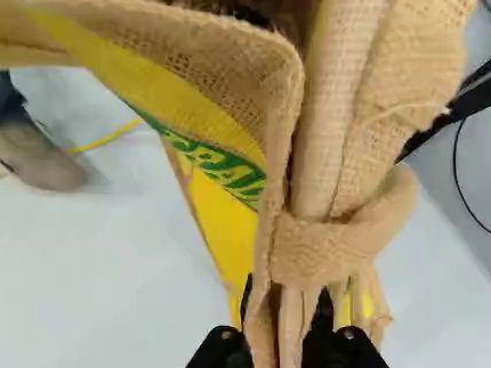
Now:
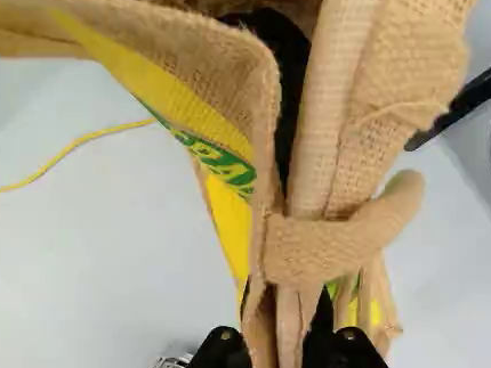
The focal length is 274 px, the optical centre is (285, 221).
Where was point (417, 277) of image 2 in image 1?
[394, 310]
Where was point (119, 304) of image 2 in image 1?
out of view
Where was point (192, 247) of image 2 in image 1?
[137, 295]
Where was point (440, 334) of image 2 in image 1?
out of view
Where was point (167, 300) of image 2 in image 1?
[106, 362]
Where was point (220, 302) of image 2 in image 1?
[174, 359]
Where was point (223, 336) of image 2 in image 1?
on the gripper
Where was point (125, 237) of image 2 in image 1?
[51, 288]
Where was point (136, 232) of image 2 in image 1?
[66, 281]
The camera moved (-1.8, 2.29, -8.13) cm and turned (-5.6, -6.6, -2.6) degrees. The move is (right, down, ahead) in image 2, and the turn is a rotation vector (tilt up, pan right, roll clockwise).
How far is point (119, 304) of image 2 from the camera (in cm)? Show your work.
Match in image 1: out of view, so can't triangulate
Estimated depth ≈ 86.3 cm
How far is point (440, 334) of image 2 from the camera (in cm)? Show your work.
Match in image 1: out of view, so can't triangulate
Estimated depth ≈ 85.8 cm
